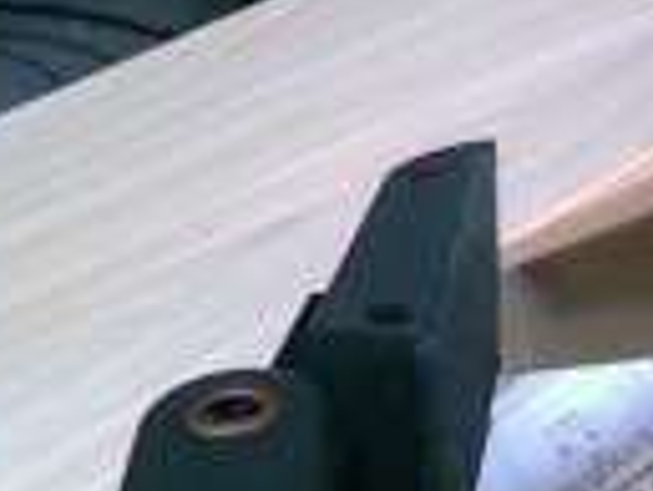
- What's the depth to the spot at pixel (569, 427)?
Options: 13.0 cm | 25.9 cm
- 25.9 cm
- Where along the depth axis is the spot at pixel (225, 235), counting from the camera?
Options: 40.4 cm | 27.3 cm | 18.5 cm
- 40.4 cm
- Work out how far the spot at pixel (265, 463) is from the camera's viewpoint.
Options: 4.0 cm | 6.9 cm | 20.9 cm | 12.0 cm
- 6.9 cm
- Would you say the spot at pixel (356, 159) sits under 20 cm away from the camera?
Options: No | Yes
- No
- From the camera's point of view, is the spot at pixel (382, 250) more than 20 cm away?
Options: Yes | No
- No
